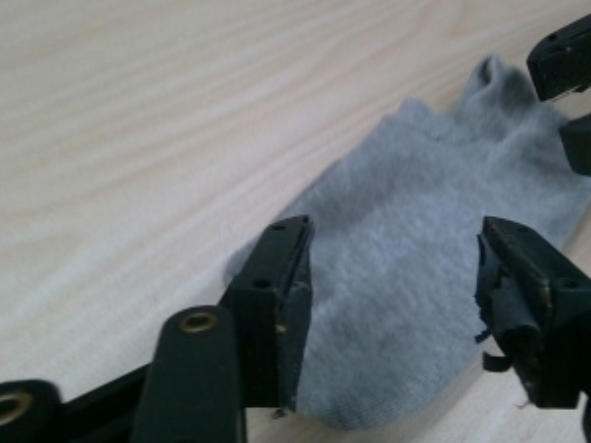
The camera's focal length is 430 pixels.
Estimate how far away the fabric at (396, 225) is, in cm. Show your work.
Actual size: about 7.4 cm
Endpoints: (339, 160), (480, 319)
Apparent size = sqrt((480 - 339)^2 + (319 - 160)^2) = 213 px
Depth = focal length * actual size / apparent size = 430 * 7.4 / 213 = 14.9 cm
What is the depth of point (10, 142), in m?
0.147
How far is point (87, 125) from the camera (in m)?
0.157
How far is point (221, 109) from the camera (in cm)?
17.3
